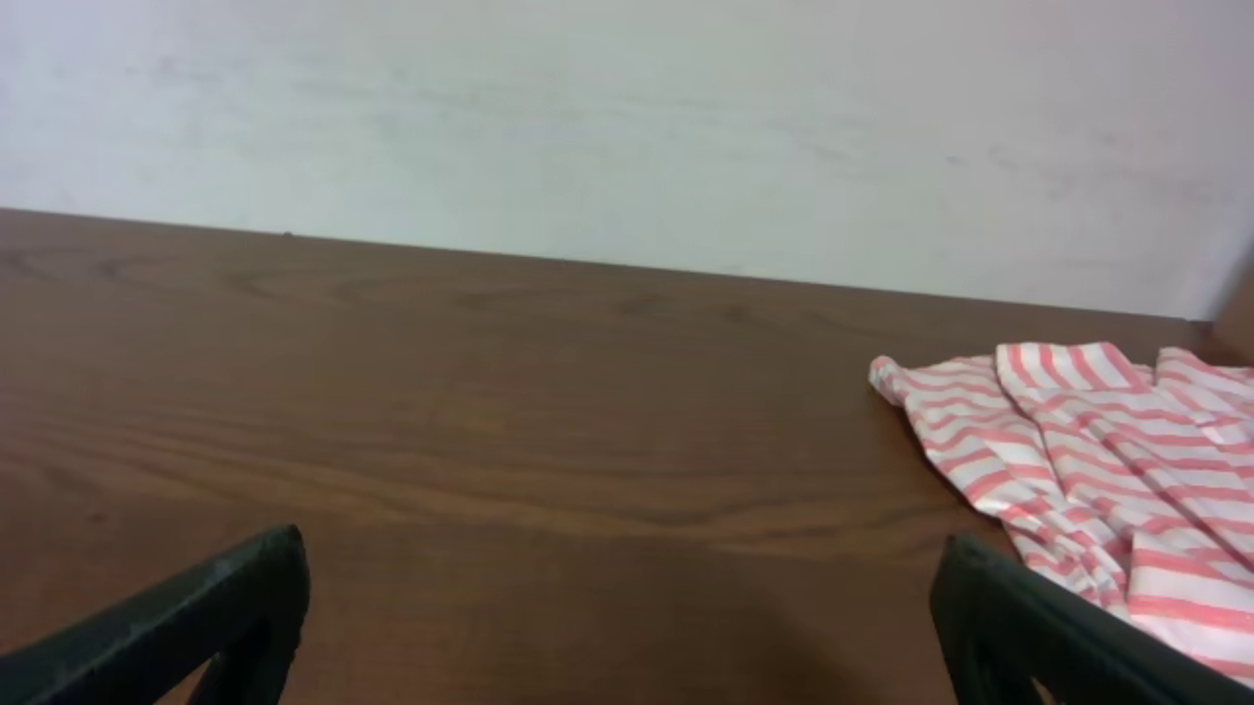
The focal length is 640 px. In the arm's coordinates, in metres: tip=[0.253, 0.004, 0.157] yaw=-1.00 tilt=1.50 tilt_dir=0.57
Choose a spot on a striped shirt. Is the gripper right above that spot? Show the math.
Striped shirt: at (1098, 443)
Going straight down, the gripper lands: below the picture
Offset right in the picture ~ 0.305 m
Offset up in the picture ~ 0.256 m
Picture right, in the arm's axes = (cos(yaw), sin(yaw)) = (cos(-1.00), sin(-1.00)) = (0.540, -0.841)
Picture up, in the arm's axes = (-sin(yaw), cos(yaw)) = (0.841, 0.540)
Move = offset right * picture right + offset up * picture up = 0.305 * (0.540, -0.841) + 0.256 * (0.841, 0.540) = (0.380, -0.118) m
Target = tip + move = (0.253, 0.004) + (0.380, -0.118) = (0.633, -0.114) m
Length of the move = sqrt(0.380**2 + (-0.118)**2) = 0.398 m
Lined up (within 0.02 m)? 0.398 >= 0.02, so no
